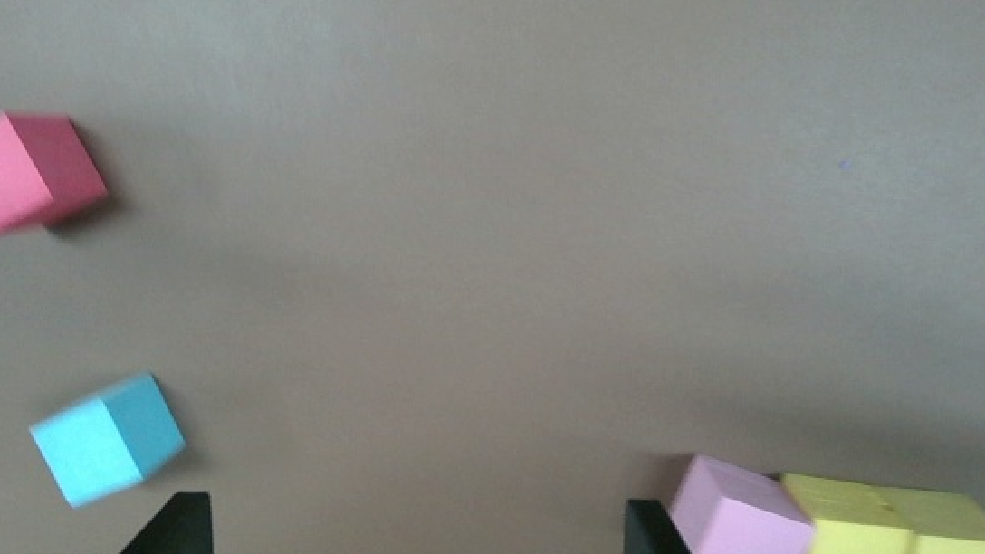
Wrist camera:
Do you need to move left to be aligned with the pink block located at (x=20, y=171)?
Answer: Yes
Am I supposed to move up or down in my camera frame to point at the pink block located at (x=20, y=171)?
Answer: up
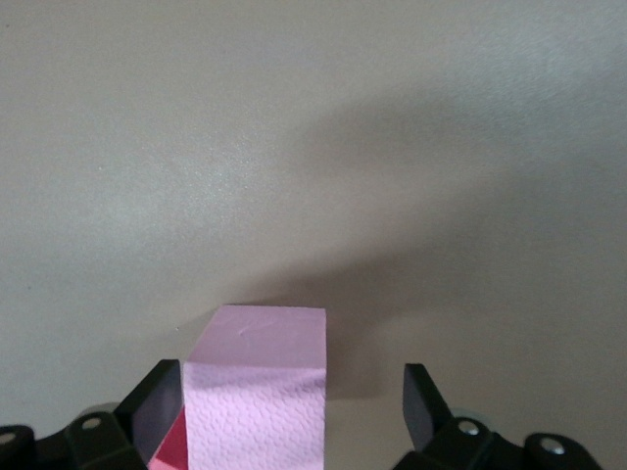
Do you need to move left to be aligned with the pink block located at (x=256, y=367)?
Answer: Yes
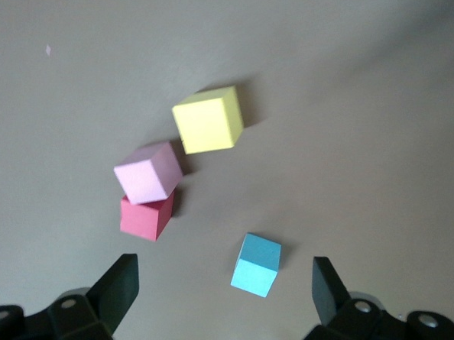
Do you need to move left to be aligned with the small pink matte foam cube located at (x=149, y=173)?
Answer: Yes
